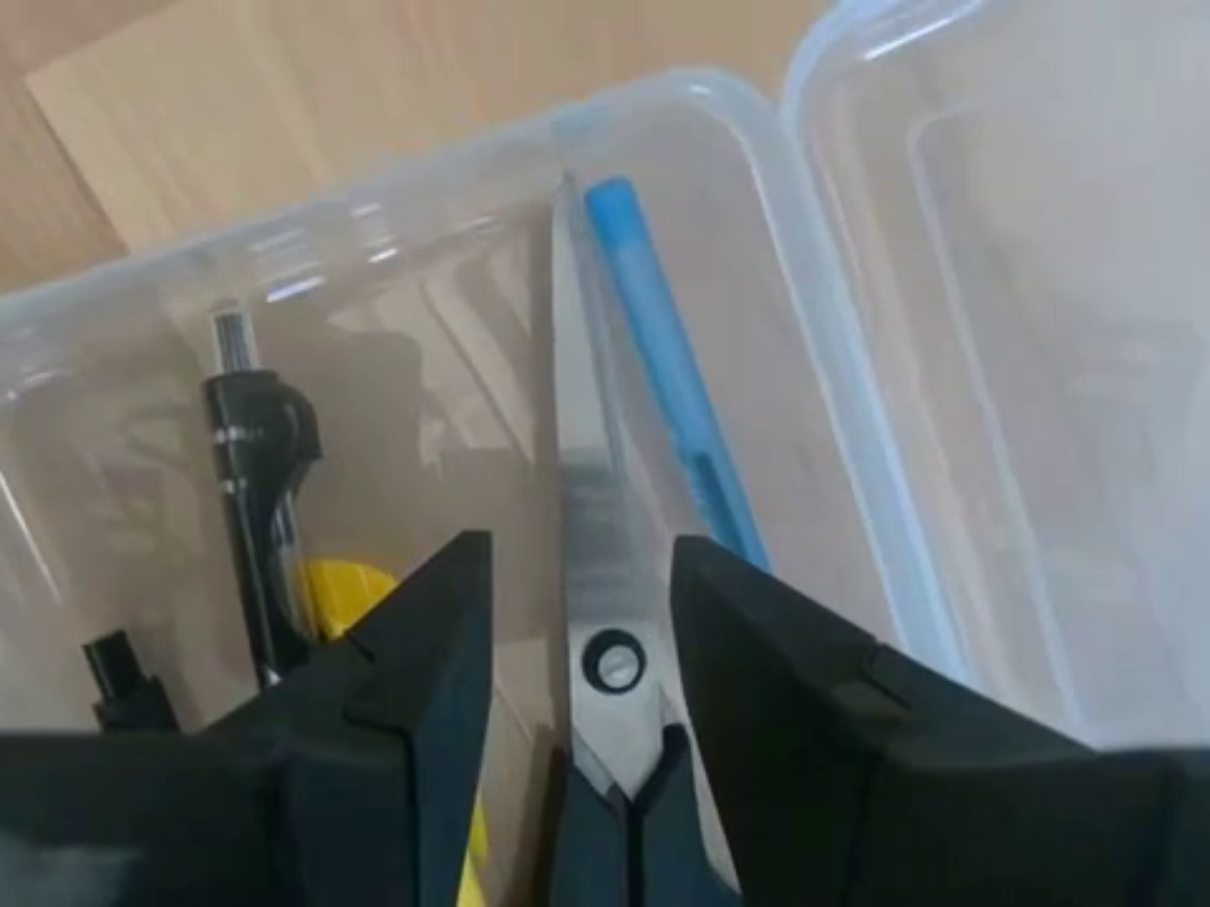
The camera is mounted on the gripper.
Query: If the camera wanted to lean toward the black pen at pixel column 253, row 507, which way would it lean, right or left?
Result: left
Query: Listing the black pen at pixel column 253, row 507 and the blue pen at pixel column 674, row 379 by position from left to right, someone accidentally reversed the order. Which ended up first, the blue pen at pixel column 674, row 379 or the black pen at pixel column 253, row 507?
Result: the blue pen
